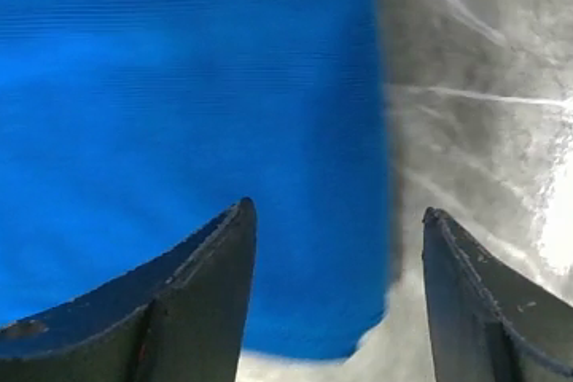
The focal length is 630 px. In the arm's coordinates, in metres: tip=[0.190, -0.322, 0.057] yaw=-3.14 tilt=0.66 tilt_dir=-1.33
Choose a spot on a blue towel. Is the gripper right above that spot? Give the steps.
Blue towel: pixel (115, 45)
Going straight down, the gripper lands at: (372, 166)
Gap right in the picture ≈ -0.082 m
Gap up in the picture ≈ 0.036 m
Picture right, in the arm's axes = (cos(yaw), sin(yaw)) = (cos(-3.14), sin(-3.14)) = (-1.000, -0.002)
Picture up, in the arm's axes = (-sin(yaw), cos(yaw)) = (0.002, -1.000)
Move = gap right × picture right + gap up × picture up = -0.082 × (-1.000, -0.002) + 0.036 × (0.002, -1.000) = (0.082, -0.036) m
Goal = tip + move = (0.190, -0.322) + (0.082, -0.036) = (0.272, -0.358) m
Distance to move = √(0.082² + (-0.036)²) = 0.090 m
Lined up (within 0.02 m)? 0.090 ≥ 0.02, so no
